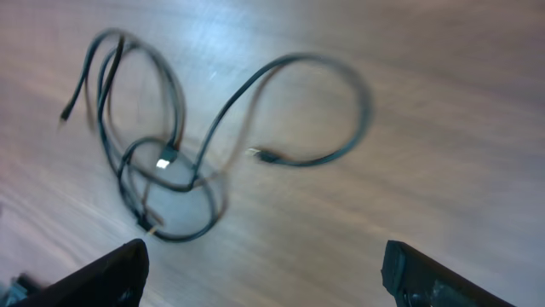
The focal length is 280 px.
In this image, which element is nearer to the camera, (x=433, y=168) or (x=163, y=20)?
(x=433, y=168)

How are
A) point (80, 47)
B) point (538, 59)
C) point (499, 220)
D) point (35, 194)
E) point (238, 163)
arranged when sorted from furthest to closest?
1. point (35, 194)
2. point (80, 47)
3. point (238, 163)
4. point (499, 220)
5. point (538, 59)

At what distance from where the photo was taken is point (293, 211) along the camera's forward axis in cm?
29.7

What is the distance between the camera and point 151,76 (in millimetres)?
336

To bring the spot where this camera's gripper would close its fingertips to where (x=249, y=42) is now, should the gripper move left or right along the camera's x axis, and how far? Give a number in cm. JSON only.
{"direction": "left", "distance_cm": 2.1}

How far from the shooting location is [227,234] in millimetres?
332

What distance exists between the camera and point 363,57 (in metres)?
0.249

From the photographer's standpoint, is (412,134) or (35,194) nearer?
(412,134)

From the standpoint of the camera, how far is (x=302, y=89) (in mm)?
273

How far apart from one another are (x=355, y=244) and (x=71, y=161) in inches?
16.38

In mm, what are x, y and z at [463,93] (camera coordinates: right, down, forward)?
(160, -49, 226)

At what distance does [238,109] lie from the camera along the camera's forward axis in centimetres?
30.1

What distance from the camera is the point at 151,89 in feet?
1.112

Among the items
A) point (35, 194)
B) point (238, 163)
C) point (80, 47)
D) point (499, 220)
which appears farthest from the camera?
point (35, 194)

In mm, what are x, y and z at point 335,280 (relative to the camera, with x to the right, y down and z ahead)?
(70, 136, 293)

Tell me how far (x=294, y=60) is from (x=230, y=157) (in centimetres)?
12.6

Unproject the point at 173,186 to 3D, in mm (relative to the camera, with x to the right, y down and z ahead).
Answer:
(-122, 43, 350)

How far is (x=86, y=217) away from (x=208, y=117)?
0.275 meters

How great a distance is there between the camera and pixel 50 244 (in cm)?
46.7

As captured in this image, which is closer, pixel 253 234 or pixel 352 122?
pixel 352 122

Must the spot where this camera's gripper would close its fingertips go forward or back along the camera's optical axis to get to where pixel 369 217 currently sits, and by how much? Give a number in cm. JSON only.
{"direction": "forward", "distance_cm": 17.5}

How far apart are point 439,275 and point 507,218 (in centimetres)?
22.5

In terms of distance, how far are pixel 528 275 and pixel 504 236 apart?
0.037m

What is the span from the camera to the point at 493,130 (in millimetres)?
223

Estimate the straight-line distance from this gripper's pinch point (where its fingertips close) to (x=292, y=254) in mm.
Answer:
226

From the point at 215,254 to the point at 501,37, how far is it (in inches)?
13.91

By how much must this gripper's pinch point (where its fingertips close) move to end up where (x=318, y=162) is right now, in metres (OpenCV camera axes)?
(0.049, -0.025, 0.183)
